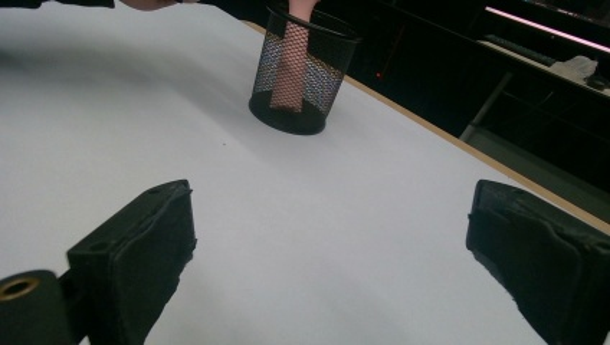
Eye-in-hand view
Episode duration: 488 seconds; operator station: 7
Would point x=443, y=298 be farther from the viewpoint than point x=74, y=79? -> no
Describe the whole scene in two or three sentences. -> A white tabletop is seen from between two dark gripper jaws. Near the far edge of the table is a black mesh holder with a long pinkish object inside it. The background beyond the table is mostly dark, with a pale, lit strip at the upper right.
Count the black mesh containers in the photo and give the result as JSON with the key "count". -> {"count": 1}
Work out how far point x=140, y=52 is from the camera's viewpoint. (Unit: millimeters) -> 344 mm
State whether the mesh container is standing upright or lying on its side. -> The mesh container is standing upright.
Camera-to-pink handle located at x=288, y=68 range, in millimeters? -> 270 mm
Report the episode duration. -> 488 seconds
